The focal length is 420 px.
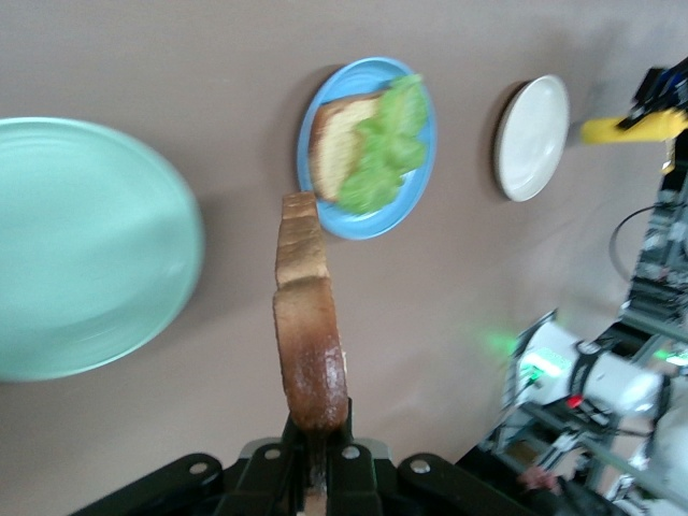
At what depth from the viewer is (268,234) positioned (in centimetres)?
44.3

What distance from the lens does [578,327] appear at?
120.1 cm

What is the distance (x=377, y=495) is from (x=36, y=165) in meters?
0.330

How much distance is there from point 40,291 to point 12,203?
0.231ft

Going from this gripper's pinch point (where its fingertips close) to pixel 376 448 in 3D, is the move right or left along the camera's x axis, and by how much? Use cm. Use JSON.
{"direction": "right", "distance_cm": 2.0}

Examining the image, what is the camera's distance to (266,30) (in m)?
0.374

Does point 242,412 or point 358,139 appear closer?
point 358,139

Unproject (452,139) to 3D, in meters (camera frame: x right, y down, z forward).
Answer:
(0.146, -0.173, 0.581)

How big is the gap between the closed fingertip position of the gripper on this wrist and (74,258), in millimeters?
274

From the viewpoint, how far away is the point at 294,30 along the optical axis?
39.1 centimetres

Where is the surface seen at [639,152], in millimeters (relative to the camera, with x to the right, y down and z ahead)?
(749, -284, 1061)

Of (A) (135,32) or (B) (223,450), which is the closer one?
(A) (135,32)

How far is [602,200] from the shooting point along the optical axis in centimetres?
100.3

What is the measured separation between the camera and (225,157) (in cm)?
38.6

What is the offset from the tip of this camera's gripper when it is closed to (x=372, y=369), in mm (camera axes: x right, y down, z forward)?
(48, 100, 469)

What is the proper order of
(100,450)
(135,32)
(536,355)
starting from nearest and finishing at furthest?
(135,32) → (100,450) → (536,355)

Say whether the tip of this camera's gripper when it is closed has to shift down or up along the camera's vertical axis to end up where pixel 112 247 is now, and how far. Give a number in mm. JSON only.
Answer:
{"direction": "up", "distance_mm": 75}

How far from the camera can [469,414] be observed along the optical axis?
90.2cm

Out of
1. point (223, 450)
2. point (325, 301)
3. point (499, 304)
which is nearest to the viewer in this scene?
point (325, 301)

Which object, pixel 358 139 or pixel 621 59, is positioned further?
pixel 621 59

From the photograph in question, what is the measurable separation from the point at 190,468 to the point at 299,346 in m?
0.042

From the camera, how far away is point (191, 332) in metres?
0.421

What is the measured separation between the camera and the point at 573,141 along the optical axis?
81.3 centimetres

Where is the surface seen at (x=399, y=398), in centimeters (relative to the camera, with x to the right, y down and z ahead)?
(8.8, 23.0, 70.4)

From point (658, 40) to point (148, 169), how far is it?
1109 millimetres

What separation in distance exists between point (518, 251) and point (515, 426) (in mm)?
533

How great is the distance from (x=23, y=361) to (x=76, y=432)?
0.328 ft
